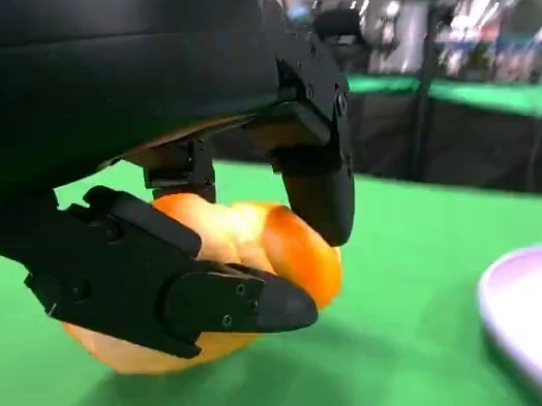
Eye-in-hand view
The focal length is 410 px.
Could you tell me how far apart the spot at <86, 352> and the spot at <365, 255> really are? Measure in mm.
~200 mm

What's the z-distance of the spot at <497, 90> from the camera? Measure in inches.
~38.8 in

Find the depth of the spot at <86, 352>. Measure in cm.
~19.9 cm

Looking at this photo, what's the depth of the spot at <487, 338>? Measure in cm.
~20.8 cm

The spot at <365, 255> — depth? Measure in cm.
~31.1 cm

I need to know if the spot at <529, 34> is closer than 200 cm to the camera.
yep

